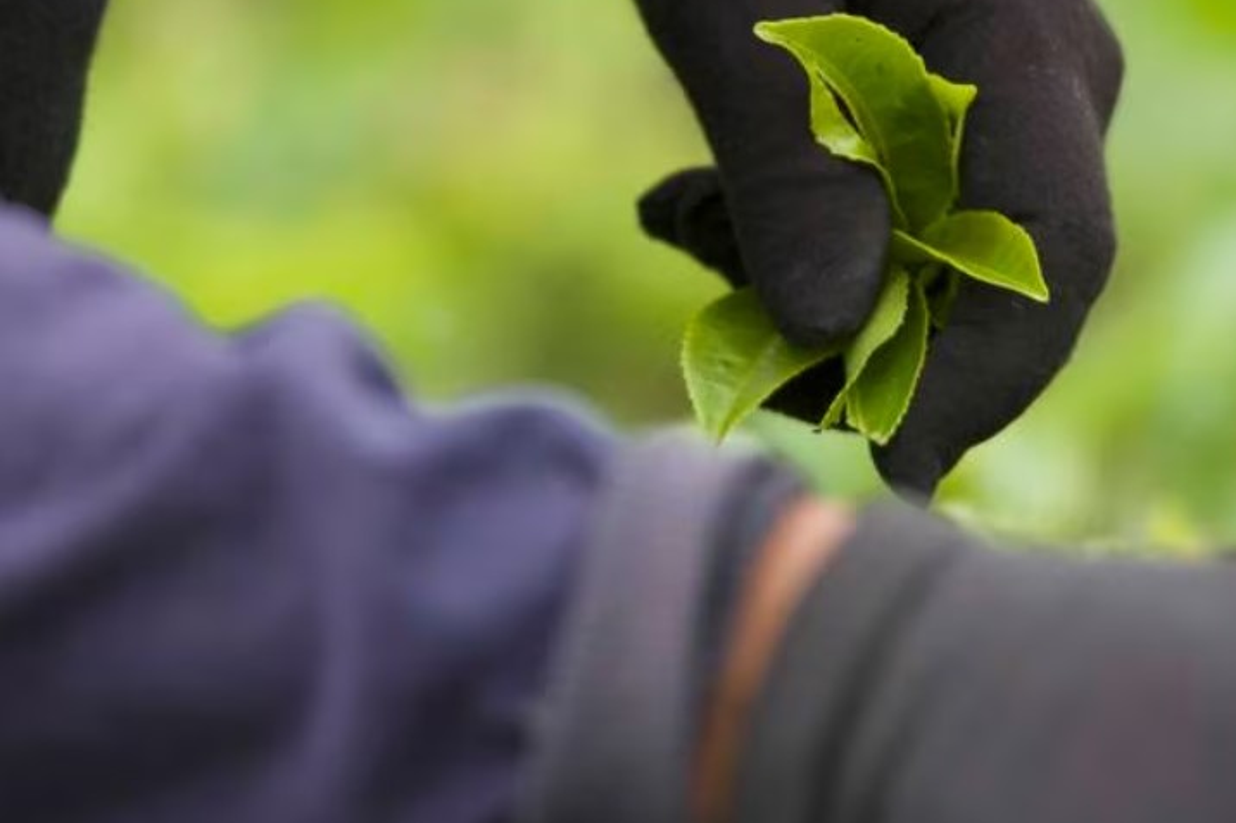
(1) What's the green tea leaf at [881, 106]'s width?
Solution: 1.0 inches.
